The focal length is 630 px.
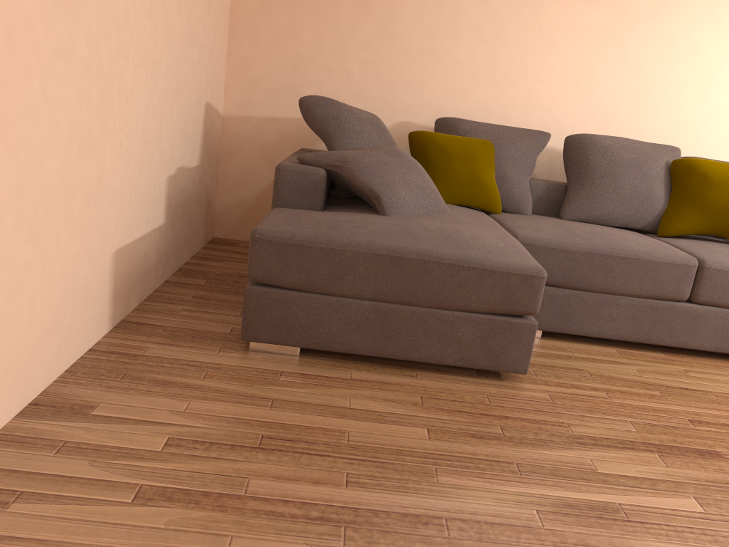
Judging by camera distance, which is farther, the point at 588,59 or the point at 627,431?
the point at 588,59

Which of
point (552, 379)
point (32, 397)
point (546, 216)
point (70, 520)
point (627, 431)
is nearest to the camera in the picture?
point (70, 520)

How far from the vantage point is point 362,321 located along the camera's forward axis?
2.70 meters

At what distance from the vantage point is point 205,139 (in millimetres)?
4089

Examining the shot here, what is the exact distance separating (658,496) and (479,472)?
589mm

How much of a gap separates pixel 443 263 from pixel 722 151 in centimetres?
311

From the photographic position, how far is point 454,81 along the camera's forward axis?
4455 mm

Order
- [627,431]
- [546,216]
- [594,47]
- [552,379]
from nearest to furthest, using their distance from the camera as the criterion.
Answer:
[627,431], [552,379], [546,216], [594,47]

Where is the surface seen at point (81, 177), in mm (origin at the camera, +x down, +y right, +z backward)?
(-347, -1026, -2290)

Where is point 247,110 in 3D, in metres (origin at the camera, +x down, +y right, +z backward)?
(-1.16, -0.83, -4.50)

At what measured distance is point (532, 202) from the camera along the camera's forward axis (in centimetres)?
405

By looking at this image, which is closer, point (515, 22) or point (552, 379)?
point (552, 379)

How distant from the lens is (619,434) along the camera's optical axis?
244 centimetres

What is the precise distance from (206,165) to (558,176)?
2.51 m

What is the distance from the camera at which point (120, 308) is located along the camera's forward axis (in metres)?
2.88

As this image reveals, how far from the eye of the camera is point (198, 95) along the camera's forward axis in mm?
3772

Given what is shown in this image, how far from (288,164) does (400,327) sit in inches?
42.4

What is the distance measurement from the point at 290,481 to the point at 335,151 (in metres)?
1.92

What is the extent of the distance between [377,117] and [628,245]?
175 centimetres

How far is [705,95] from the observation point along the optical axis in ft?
14.7

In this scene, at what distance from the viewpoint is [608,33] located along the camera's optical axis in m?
4.38

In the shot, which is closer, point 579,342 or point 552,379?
point 552,379

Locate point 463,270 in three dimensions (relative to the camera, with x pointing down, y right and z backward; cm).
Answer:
(-1, 41, -264)
